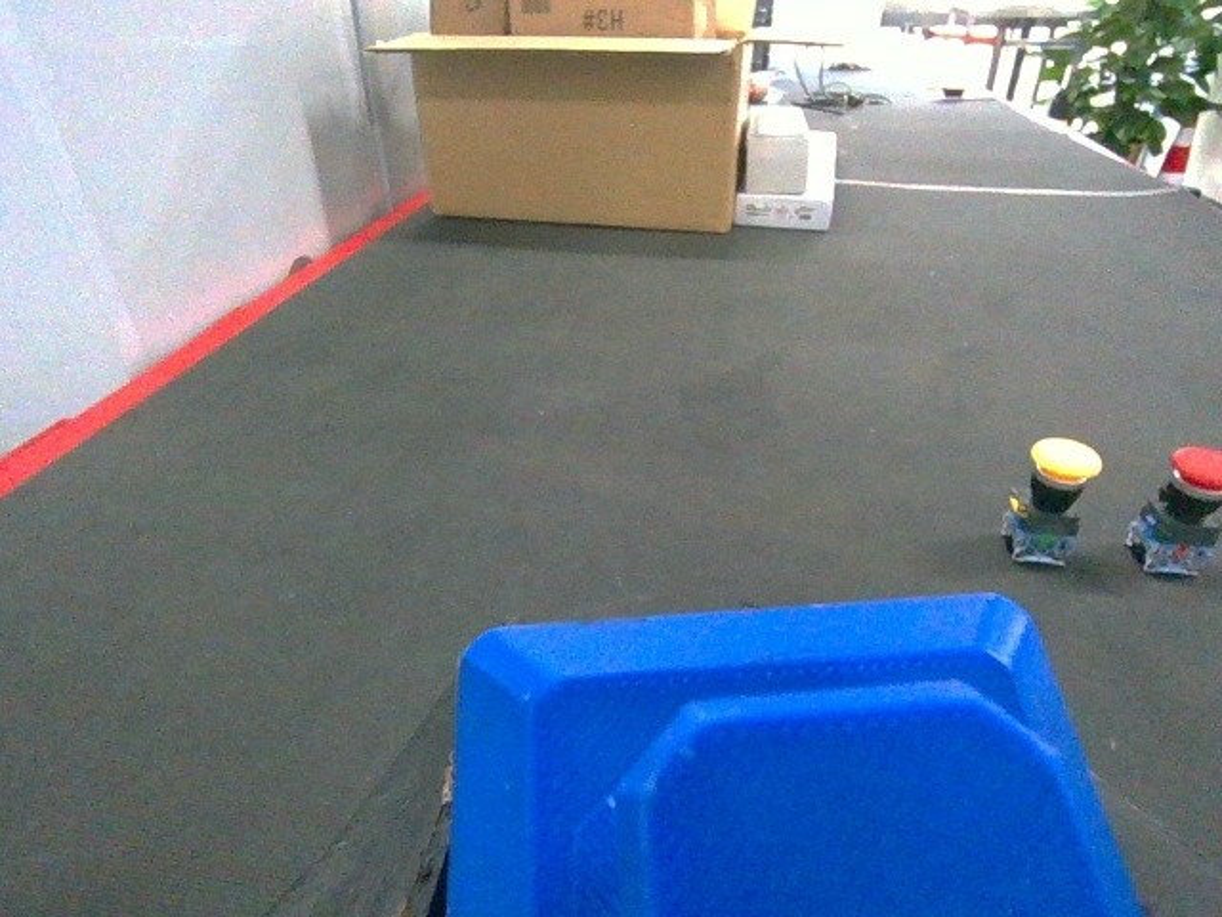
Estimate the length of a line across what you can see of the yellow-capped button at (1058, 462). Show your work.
Physical size ≈ 3.7 cm
Endpoints: (1035, 462), (1100, 462)
Size in pixels = 1100 - 1035 = 65 px
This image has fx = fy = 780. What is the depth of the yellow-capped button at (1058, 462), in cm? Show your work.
Depth = focal length · physical size / size in pixels = 780 · 3.7 / 65 = 44.4 cm
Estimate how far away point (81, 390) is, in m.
0.697
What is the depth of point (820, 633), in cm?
6.6
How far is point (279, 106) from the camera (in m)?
0.941
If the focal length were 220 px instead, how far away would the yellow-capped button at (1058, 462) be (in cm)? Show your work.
Depth = focal length · physical size / size in pixels = 220 · 3.7 / 65 = 12.5 cm
